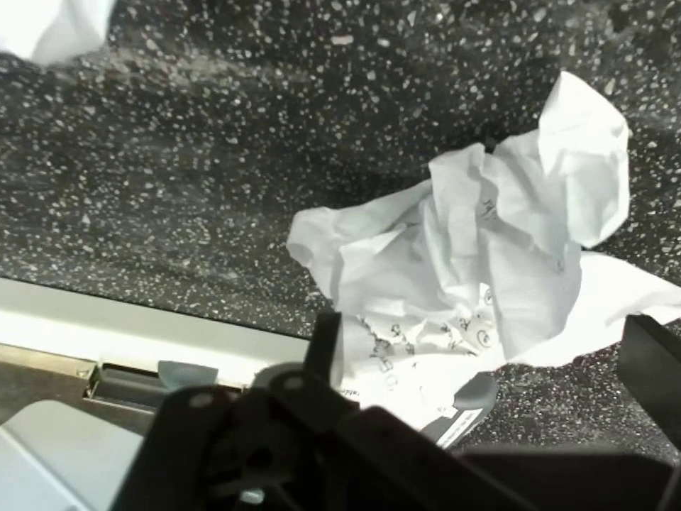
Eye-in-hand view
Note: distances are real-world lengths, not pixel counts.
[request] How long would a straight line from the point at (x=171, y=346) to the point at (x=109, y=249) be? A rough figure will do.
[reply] ~6 centimetres
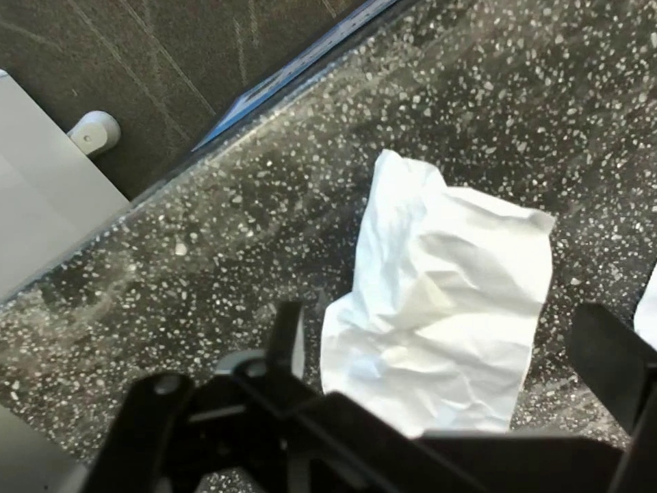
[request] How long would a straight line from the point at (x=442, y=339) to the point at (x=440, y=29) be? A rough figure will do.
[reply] ~11 centimetres
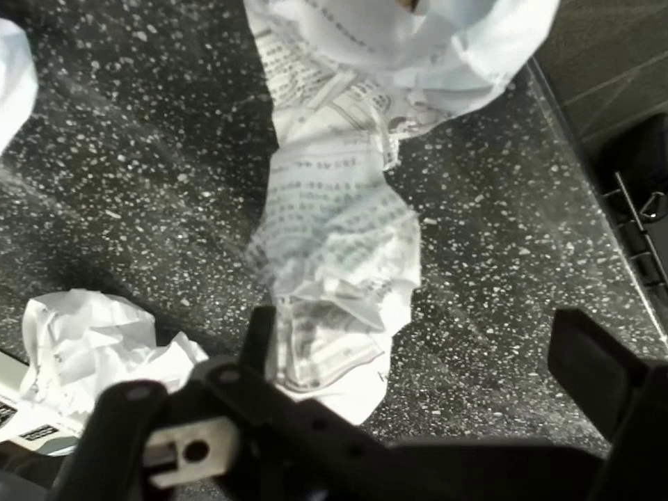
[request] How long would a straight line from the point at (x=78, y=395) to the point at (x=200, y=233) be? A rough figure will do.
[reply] ~9 centimetres
